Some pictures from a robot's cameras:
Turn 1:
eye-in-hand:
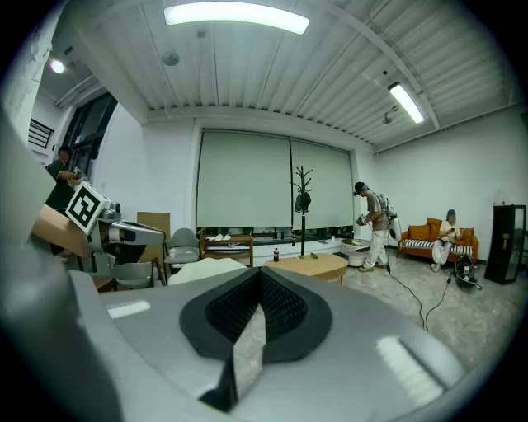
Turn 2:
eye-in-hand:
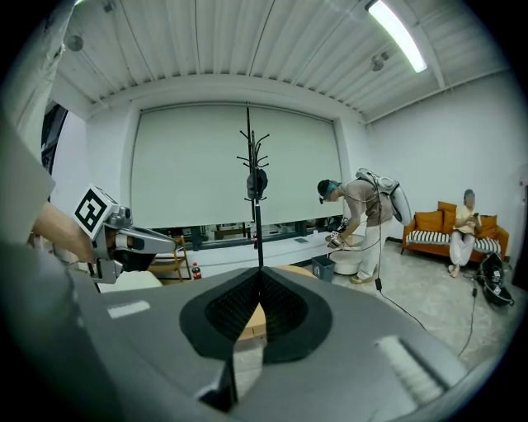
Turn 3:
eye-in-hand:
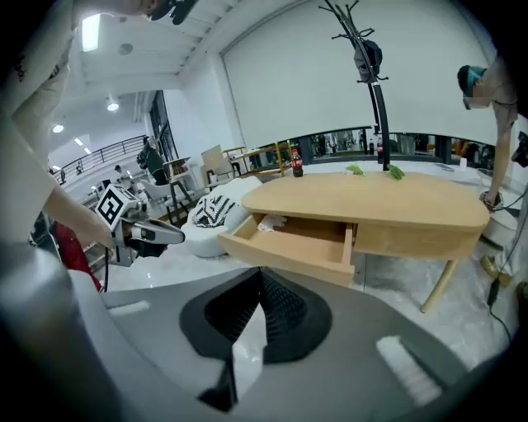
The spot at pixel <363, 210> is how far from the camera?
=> Roughly 25 cm.
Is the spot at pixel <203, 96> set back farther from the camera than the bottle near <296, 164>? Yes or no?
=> yes
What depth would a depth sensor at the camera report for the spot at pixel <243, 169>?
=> Maybe 165 cm.
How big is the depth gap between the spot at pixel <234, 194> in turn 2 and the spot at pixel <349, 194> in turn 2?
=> My estimate is 57 cm.
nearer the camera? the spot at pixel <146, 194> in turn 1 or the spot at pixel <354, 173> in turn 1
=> The spot at pixel <146, 194> in turn 1.
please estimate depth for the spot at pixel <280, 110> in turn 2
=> Approximately 179 cm.
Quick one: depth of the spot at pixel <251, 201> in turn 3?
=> 51 cm from the camera.
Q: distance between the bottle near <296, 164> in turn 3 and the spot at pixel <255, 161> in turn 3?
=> Somewhere around 150 cm.
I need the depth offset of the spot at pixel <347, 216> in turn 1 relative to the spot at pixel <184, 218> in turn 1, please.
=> 85 cm behind.
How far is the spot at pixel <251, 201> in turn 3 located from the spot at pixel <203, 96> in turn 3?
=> 230 cm
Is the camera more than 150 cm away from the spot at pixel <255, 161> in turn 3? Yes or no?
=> yes
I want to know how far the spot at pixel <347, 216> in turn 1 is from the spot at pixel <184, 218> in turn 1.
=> I'd say 333 cm.
